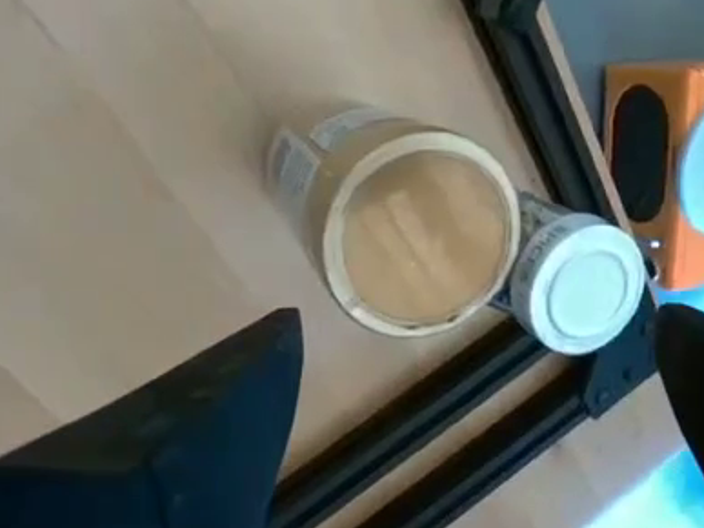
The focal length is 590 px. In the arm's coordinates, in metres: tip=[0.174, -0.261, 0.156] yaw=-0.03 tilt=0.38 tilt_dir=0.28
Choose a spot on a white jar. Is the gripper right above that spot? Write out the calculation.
White jar: at (583, 284)
Going straight down, the gripper lands at: (371, 249)
Offset right in the image: about 0.069 m
Offset up in the image: about -0.016 m
Image right, in the arm's axes = (cos(yaw), sin(yaw)) = (cos(-0.03), sin(-0.03)) = (1.000, -0.030)
Image up, in the arm's axes = (-sin(yaw), cos(yaw)) = (0.030, 1.000)
Move = offset right * image right + offset up * image up = 0.069 * (1.000, -0.030) + (-0.016) * (0.030, 1.000) = (0.069, -0.018) m
Goal = tip + move = (0.174, -0.261) + (0.069, -0.018) = (0.243, -0.279) m
Distance to move = sqrt(0.069^2 + (-0.018)^2) = 0.071 m
Lined up (within 0.02 m)? 0.071 >= 0.02, so no
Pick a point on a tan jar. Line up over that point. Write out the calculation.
Tan jar: at (417, 241)
Going straight down, the gripper lands at: (371, 249)
Offset right in the image: about 0.014 m
Offset up in the image: about 0.001 m
Image right, in the arm's axes = (cos(yaw), sin(yaw)) = (cos(-0.03), sin(-0.03)) = (1.000, -0.030)
Image up, in the arm's axes = (-sin(yaw), cos(yaw)) = (0.030, 1.000)
Move = offset right * image right + offset up * image up = 0.014 * (1.000, -0.030) + 0.001 * (0.030, 1.000) = (0.014, 0.001) m
Goal = tip + move = (0.174, -0.261) + (0.014, 0.001) = (0.188, -0.260) m
Distance to move = sqrt(0.014^2 + 0.001^2) = 0.014 m
Lined up to begin with (within 0.02 m)? 0.014 < 0.02, so yes
